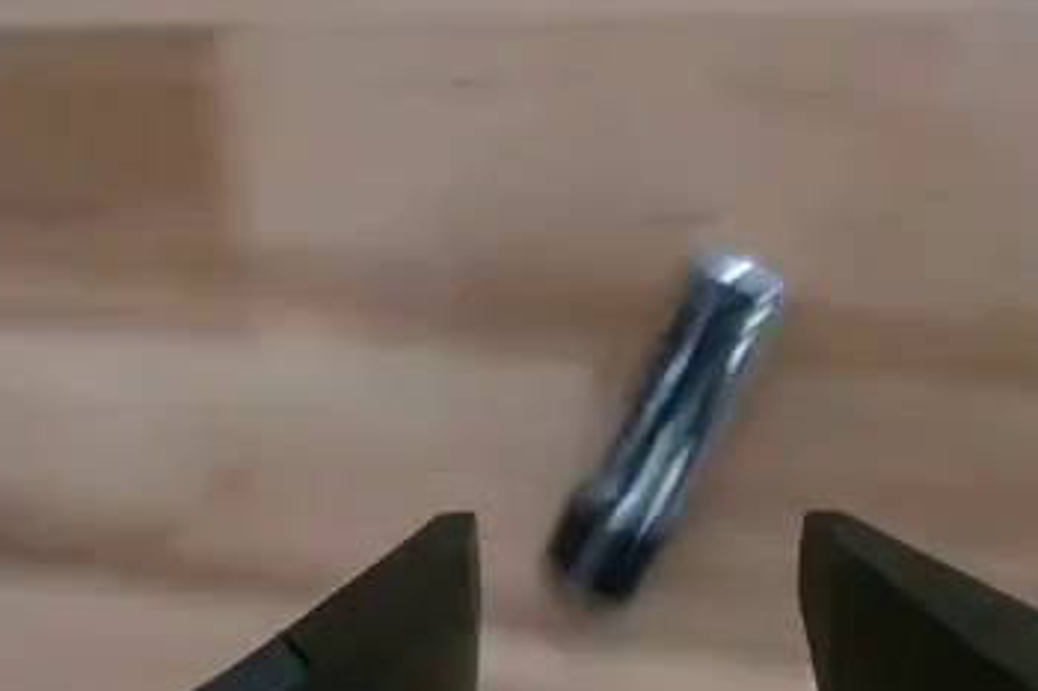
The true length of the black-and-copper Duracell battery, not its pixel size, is 2.1 in.
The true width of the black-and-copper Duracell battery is 0.4 in.
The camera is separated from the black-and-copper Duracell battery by 5.2 in.
